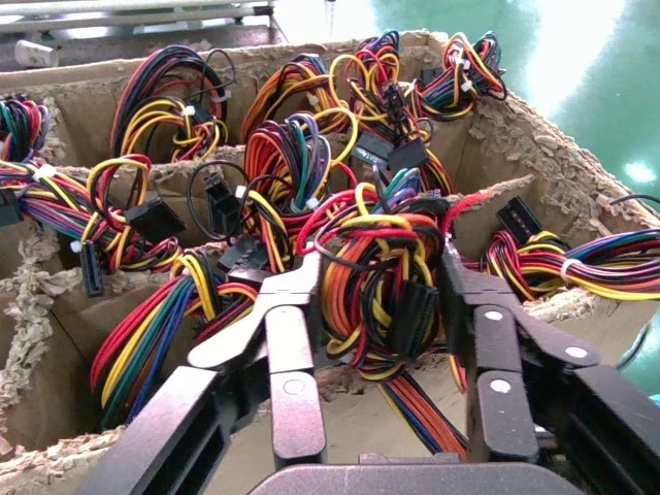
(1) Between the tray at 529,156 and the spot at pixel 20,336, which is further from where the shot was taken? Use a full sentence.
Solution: In this photo, of the spot at pixel 20,336 and the tray at 529,156, the more distant one is the tray at 529,156.
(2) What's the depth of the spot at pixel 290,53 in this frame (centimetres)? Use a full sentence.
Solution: From the lens, the spot at pixel 290,53 is about 33.0cm away.
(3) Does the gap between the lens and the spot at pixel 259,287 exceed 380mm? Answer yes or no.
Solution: no
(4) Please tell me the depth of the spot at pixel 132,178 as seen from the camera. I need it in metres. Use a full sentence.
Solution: The spot at pixel 132,178 lies at roughly 0.268m from the camera.
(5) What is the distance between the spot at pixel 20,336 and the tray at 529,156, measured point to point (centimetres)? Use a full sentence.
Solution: The estimated distance from the tray at 529,156 to the spot at pixel 20,336 is 27.9cm.
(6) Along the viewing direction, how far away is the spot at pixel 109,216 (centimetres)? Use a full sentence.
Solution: The depth of the spot at pixel 109,216 is 18.8cm.
